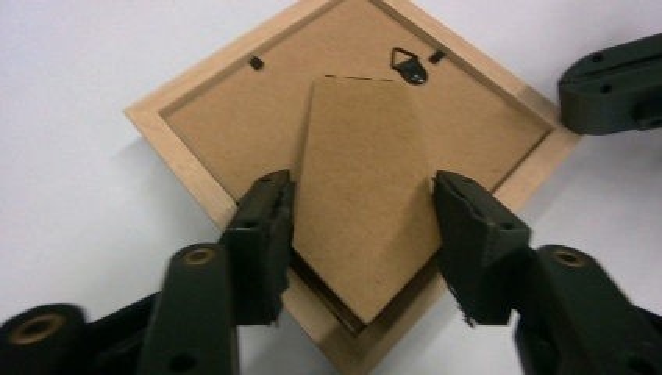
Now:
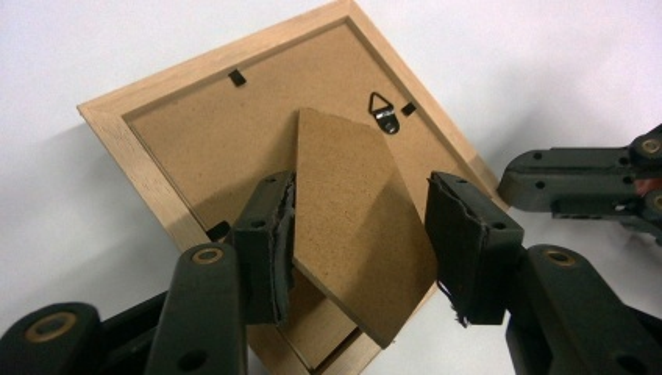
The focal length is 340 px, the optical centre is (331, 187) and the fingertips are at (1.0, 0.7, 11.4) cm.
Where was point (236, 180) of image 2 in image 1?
[261, 152]
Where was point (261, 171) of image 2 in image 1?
[284, 140]
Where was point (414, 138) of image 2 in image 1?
[447, 83]
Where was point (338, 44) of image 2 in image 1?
[351, 12]
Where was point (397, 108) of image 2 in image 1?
[423, 58]
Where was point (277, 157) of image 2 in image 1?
[298, 126]
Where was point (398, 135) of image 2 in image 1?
[428, 84]
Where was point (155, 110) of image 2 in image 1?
[187, 104]
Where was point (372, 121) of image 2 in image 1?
[396, 75]
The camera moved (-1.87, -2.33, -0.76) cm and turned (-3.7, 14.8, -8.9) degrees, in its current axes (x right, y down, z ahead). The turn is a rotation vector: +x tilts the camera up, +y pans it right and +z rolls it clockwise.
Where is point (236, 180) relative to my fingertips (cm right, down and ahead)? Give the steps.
In image 1: (261, 152)
Lens distortion: small
Corrected for the turn = (261, 152) rotated by (3.7, -14.8, 8.9) degrees = (170, 107)
Parallax in y = 107 - 180 = -73 px
Pixels from centre = 107 - 187 = -80 px
Depth = (focal length * move down - pixels from centre * move ahead) / parallax = (340 * (-2.33) - (-80) * (-0.76)) / (-73) = (-792.2 - 60.8) / (-73) = -853 / (-73) = 11.7 cm
Right of the camera = (x - centre x) * depth / focal length = (236 - 331) * 11.7 / 340 = -3.3 cm
Down from the camera = (y - centre y) * depth / focal length = (180 - 187) * 11.7 / 340 = -0.2 cm
From the fingertips = (right, down, depth) - fingertips = (-3.3, -0.2, 11.7) - (1.0, 0.7, 11.4) = (-4.3, -0.9, 0.3) cm
If I closed now, would that point be between the fingertips? maybe
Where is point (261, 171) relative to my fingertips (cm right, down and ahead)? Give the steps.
In image 1: (284, 140)
Lens distortion: small
Corrected for the turn = (284, 140) rotated by (3.7, -14.8, 8.9) degrees = (199, 99)
Parallax in y = 99 - 171 = -72 px
Pixels from centre = 99 - 187 = -88 px
Depth = (focal length * move down - pixels from centre * move ahead) / parallax = (340 * (-2.33) - (-88) * (-0.76)) / (-72) = (-792.2 - 66.88) / (-72) = -859.08 / (-72) = 11.9 cm
Right of the camera = (x - centre x) * depth / focal length = (261 - 331) * 11.9 / 340 = -2.5 cm
Down from the camera = (y - centre y) * depth / focal length = (171 - 187) * 11.9 / 340 = -0.6 cm
From the fingertips = (right, down, depth) - fingertips = (-2.5, -0.6, 11.9) - (1.0, 0.7, 11.4) = (-3.5, -1.3, 0.5) cm
If I closed now, would that point be between the fingertips? maybe
